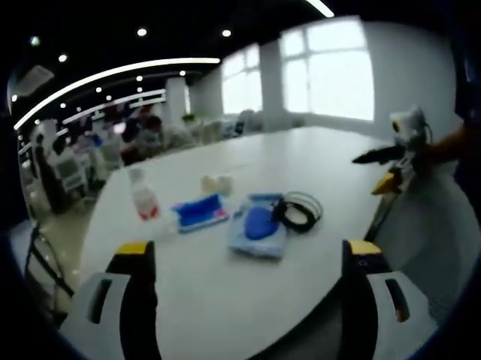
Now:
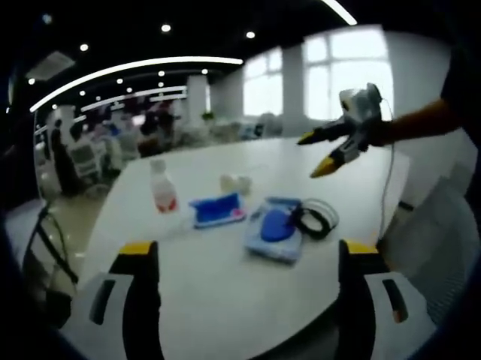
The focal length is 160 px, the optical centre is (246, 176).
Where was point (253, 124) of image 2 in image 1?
[234, 122]
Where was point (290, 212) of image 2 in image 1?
[273, 208]
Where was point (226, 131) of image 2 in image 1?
[207, 131]
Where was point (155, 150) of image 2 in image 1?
[137, 157]
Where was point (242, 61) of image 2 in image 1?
[219, 60]
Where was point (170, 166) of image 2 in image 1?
[151, 173]
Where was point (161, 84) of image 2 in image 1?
[139, 89]
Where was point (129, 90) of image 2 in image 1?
[109, 98]
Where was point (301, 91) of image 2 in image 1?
[279, 85]
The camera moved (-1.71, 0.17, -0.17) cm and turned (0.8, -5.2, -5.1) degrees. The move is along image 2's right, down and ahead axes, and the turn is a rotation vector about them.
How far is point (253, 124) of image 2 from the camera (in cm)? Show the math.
Same point in image 1: (234, 122)
Lens distortion: small
With the camera's turn undone = (234, 122) rotated by (-0.8, 5.2, 5.1) degrees = (253, 124)
Shift in x = 253 - 253 = 0 px, too small to triangulate
Estimated depth ~ 324.8 cm
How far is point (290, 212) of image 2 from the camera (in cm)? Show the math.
Same point in image 1: (273, 208)
Lens distortion: small
With the camera's turn undone = (273, 208) rotated by (-0.8, 5.2, 5.1) degrees = (285, 214)
Shift in x = 285 - 290 = -5 px, too small to triangulate
Estimated depth ~ 38.6 cm
